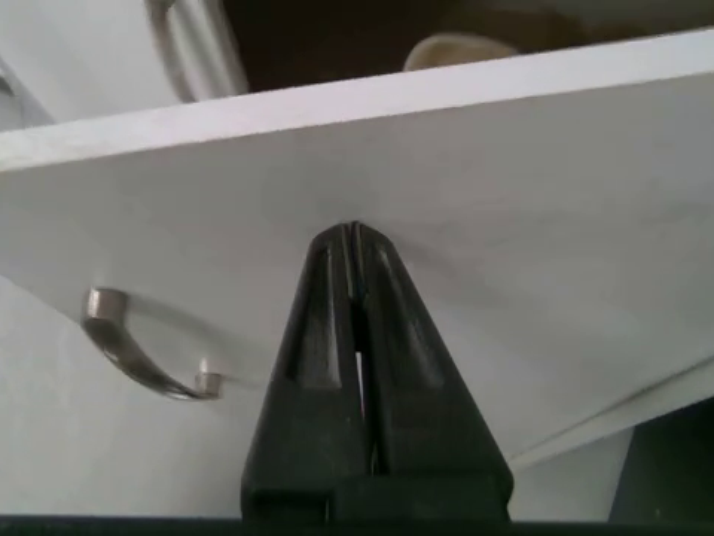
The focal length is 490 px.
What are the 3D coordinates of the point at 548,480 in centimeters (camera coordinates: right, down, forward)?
(29.8, 33.4, 79.0)

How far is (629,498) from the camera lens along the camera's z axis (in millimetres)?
783

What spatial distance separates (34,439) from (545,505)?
91.5 centimetres

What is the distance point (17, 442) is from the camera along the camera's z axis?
881mm

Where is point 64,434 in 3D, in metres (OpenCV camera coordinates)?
(-0.557, 0.316, 0.875)

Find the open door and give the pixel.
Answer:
[467,164]

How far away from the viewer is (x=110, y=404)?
0.890 meters

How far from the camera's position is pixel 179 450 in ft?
2.762

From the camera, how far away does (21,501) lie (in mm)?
835

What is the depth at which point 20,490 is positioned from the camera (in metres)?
0.843

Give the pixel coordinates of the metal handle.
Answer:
[131,359]

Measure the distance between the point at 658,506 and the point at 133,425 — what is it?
2.815 ft

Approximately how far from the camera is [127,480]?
82.9 centimetres

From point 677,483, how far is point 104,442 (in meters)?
0.921

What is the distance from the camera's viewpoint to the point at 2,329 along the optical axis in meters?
0.989
